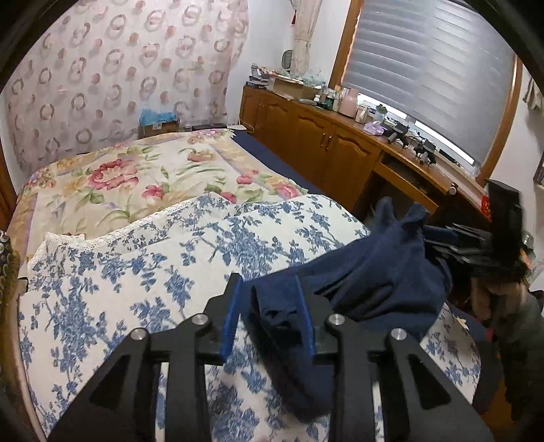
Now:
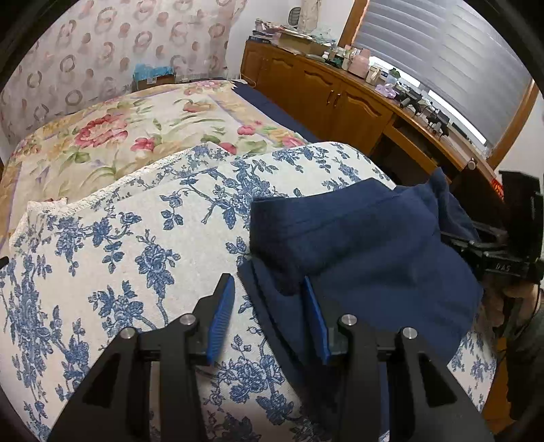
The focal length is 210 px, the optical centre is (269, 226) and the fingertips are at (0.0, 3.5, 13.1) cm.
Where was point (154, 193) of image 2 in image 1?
[175, 241]
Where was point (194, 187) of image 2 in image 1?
[202, 237]
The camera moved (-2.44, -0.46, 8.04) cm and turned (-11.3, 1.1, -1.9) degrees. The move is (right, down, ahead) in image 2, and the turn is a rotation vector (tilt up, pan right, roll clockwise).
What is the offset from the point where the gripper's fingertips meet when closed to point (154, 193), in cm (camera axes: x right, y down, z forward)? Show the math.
Match in image 1: (175, 241)
Lens distortion: too large to triangulate
Depth by eye ≈ 15.6 cm
Right of the camera ≈ -9.8 cm
Down from the camera ≈ -2.7 cm
From the fingertips = (right, down, depth) - fingertips = (-9.8, -2.7, 15.6) - (0.0, 3.5, 13.1) = (-9.8, -6.2, 2.5) cm
If I closed now, would that point be between the fingertips? no
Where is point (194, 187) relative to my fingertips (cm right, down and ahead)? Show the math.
Match in image 1: (202, 237)
Lens distortion: small
Without the rotation = (202, 237) rotated by (11.3, -1.1, 1.9) degrees = (197, 193)
Disparity in y = 193 - 187 = 6 px, too small to triangulate
Depth by eye ≈ 17.0 cm
Right of the camera ≈ -6.4 cm
Down from the camera ≈ -3.3 cm
From the fingertips = (right, down, depth) - fingertips = (-6.4, -3.3, 17.0) - (0.0, 3.5, 13.1) = (-6.4, -6.8, 3.9) cm
If I closed now, would that point be between the fingertips? no
